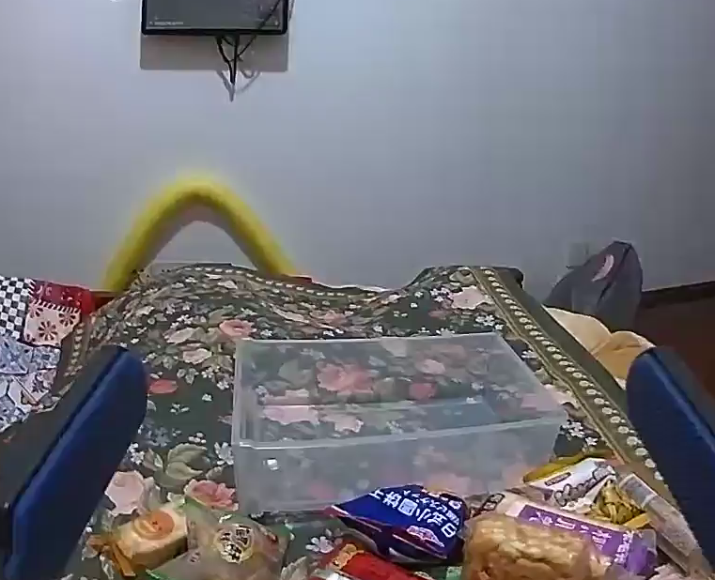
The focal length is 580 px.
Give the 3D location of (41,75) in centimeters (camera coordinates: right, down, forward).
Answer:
(-89.5, -55.6, 135.9)

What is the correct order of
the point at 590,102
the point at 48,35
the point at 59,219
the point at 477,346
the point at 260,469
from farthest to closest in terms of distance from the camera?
the point at 590,102 > the point at 59,219 > the point at 48,35 > the point at 477,346 > the point at 260,469

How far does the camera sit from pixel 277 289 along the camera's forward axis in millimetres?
933

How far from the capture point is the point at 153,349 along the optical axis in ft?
2.13

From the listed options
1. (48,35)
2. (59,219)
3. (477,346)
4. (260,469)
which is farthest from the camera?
(59,219)

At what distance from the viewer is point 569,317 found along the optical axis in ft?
2.47

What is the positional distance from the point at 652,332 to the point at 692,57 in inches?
40.42

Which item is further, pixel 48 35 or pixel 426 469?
pixel 48 35

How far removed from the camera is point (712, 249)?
2090 millimetres

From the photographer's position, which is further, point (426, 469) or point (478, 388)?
point (478, 388)

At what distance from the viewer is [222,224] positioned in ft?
5.33

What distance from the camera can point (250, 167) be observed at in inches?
62.33

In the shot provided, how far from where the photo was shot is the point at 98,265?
1599 millimetres

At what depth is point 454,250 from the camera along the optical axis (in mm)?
1817

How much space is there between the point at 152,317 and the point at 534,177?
1.39 m

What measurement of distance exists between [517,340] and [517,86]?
3.886ft

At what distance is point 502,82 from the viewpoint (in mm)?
1623

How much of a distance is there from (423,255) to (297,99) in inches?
24.58

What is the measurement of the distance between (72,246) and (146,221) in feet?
0.83

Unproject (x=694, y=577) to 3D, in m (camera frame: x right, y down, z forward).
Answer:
(0.235, 0.223, 0.331)

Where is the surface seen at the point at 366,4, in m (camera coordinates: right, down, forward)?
(0.021, -0.785, 1.457)

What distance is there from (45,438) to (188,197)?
5.140 feet

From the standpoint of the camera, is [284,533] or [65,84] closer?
[284,533]
